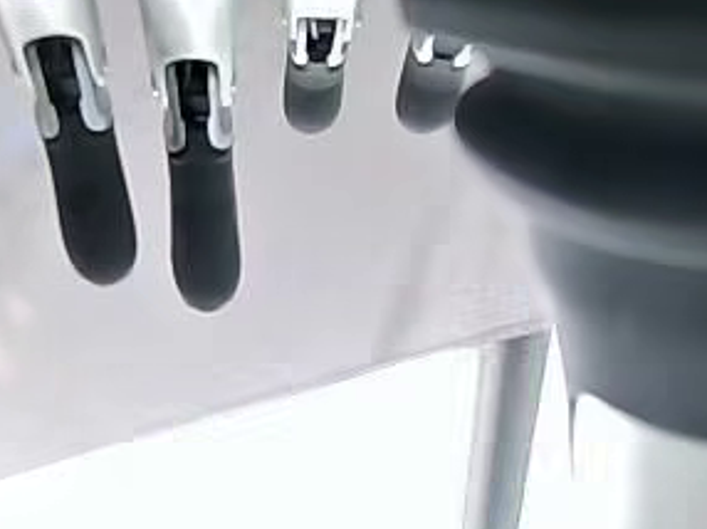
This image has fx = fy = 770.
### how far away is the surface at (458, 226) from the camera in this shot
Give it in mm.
1051 millimetres

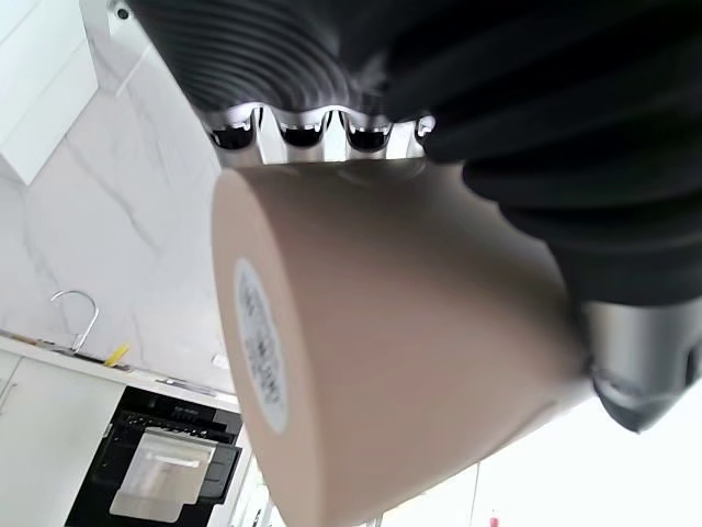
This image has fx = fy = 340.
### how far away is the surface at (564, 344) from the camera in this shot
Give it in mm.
87 millimetres

